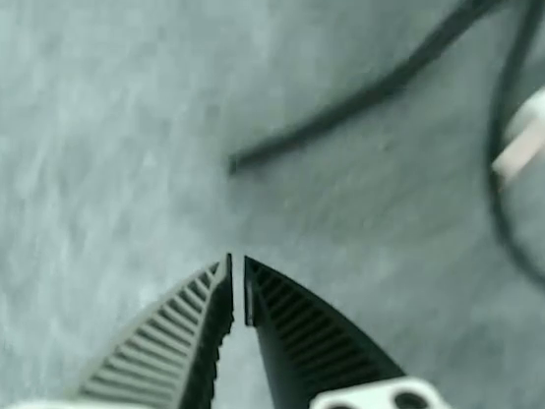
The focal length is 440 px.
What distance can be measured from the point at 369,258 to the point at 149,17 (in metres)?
0.100

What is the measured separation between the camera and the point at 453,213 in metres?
0.138

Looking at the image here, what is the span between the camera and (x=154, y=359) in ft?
0.283

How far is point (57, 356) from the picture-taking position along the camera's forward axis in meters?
0.148

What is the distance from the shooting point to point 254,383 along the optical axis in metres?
0.146

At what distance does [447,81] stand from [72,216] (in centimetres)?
12.3

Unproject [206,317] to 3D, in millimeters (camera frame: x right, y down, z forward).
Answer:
(-15, 25, 98)

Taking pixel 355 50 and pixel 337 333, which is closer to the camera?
pixel 337 333

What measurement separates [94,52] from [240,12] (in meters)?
0.046

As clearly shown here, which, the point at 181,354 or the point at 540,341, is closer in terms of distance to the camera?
the point at 181,354

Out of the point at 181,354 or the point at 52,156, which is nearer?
the point at 181,354

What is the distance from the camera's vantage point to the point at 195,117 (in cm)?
13.7

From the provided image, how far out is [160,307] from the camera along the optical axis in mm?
101

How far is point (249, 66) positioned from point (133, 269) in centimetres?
7.4

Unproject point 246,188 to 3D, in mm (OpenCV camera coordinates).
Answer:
(-8, -5, 139)

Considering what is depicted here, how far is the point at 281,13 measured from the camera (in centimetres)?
13.2

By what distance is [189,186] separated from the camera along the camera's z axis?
0.140 meters

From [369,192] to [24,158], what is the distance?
10.8 centimetres

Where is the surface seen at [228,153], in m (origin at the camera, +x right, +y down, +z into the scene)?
(-0.014, -0.016, 0.138)

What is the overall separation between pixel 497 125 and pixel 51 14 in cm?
13.9

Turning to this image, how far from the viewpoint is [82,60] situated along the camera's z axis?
5.35 inches
